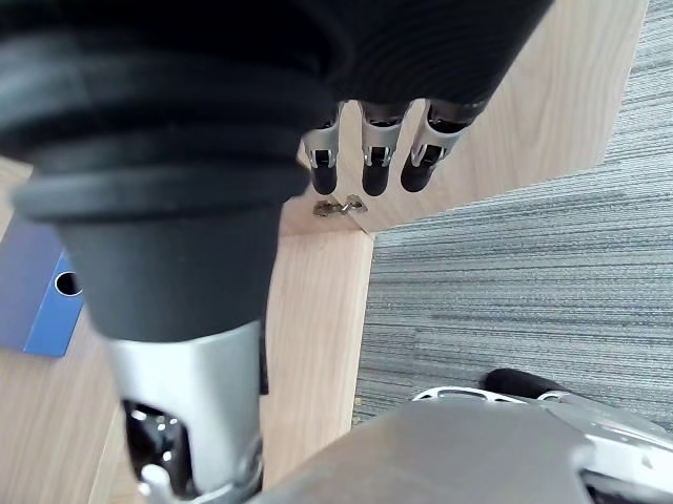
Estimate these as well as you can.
> Report the depth value at the spot at (402, 278). In cm, please. Format: JSON
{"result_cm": 69.6}
> Tell me how far into the scene the spot at (442, 365) sits, measured from the camera. In cm, please. Format: JSON
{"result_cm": 59.2}
> i need the depth for the spot at (550, 182)
In cm, please. Format: JSON
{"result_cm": 61.6}
> Tell me the distance from the viewpoint to the spot at (428, 344). In cm, please. Format: JSON
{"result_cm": 61.8}
> Which is nearer in depth, the spot at (516, 278) or the spot at (533, 99)? Format: JSON
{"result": "spot at (533, 99)"}
> Distance from the spot at (428, 344) to the spot at (402, 278), in cm? Format: JSON
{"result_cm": 15.2}
> How far does the camera sit from the spot at (525, 116), in cm? Format: JSON
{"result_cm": 40.8}
> need distance the spot at (533, 99) to the spot at (550, 182)
In cm, please. Format: JSON
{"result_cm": 29.7}
